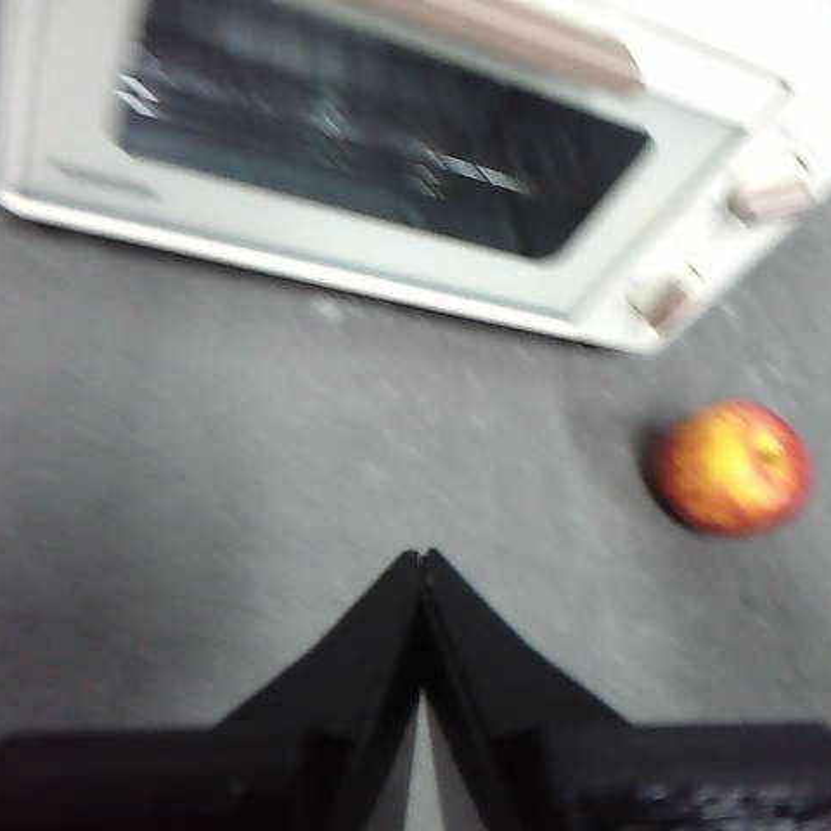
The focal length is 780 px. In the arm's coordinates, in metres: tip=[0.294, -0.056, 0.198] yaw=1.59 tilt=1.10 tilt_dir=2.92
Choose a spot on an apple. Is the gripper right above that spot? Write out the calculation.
Apple: pixel (733, 464)
Where the gripper would land: (181, 822)
Offset right in the picture ≈ 0.246 m
Offset up in the picture ≈ 0.183 m
Picture right, in the arm's axes = (cos(yaw), sin(yaw)) = (cos(1.59), sin(1.59)) = (-0.019, 1.000)
Picture up, in the arm's axes = (-sin(yaw), cos(yaw)) = (-1.000, -0.019)
Move = offset right · picture right + offset up · picture up = 0.246 · (-0.019, 1.000) + 0.183 · (-1.000, -0.019) = (-0.188, 0.243) m
New position = tip + move = (0.294, -0.056) + (-0.188, 0.243) = (0.106, 0.187) m
Distance to move = √((-0.188)² + 0.243²) = 0.307 m
Lined up (within 0.02 m)? 0.307 ≥ 0.02, so no
